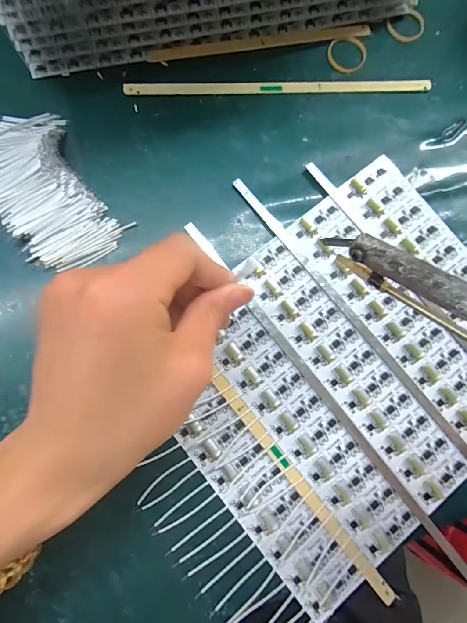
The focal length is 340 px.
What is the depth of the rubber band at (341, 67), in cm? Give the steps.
Endpoints: (326, 55), (366, 55)
True size: about 3.1 cm
Size in the image = 366 - 326 = 40 px
Distance from the camera = focal length * true size / size in the image = 340 * 3.1 / 40 = 26.4 cm
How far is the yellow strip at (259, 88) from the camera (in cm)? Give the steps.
Endpoints: (122, 89), (432, 86)
True size: about 23.0 cm
Size in the image = sqrt((432 - 122)^2 + (89 - 86)^2) = 310 px
Distance from the camera = focal length * true size / size in the image = 340 * 23.0 / 310 = 25.2 cm
